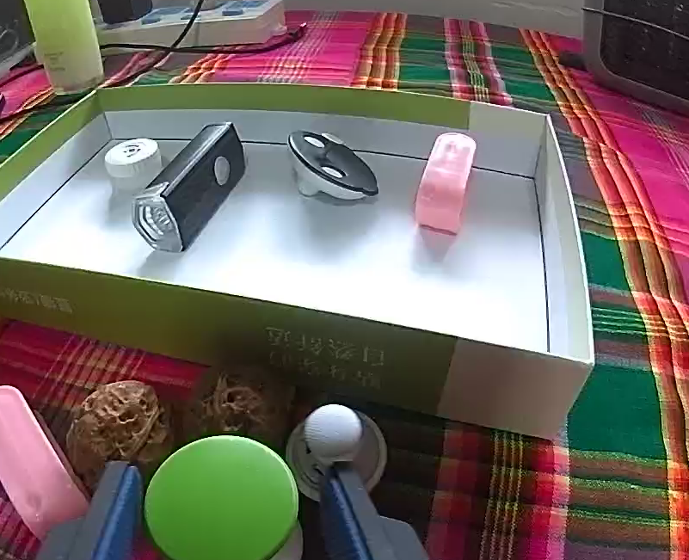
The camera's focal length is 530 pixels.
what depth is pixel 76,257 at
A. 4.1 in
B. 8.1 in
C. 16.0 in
B. 8.1 in
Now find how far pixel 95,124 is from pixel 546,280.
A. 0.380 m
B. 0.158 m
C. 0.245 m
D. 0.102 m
C. 0.245 m
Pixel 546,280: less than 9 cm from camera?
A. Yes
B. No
B. No
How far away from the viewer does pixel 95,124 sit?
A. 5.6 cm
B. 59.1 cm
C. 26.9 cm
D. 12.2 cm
C. 26.9 cm
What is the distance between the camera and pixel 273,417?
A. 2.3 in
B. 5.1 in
B. 5.1 in
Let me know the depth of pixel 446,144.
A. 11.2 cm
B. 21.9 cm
B. 21.9 cm
